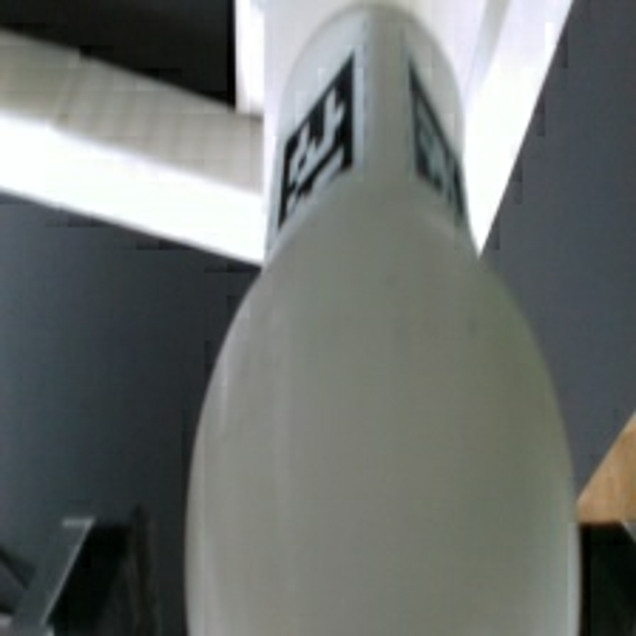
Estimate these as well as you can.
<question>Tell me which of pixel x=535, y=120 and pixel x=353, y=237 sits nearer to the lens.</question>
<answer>Pixel x=353, y=237</answer>
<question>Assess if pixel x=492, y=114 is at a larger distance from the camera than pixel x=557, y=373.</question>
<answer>Nope</answer>
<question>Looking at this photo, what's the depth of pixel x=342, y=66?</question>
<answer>9.0cm</answer>
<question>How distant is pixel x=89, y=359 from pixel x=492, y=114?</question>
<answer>22.3cm</answer>
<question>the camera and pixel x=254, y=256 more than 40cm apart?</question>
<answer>Nope</answer>
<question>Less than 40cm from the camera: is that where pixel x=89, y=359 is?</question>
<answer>Yep</answer>
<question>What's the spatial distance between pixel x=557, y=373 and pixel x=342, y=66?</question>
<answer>22.5cm</answer>
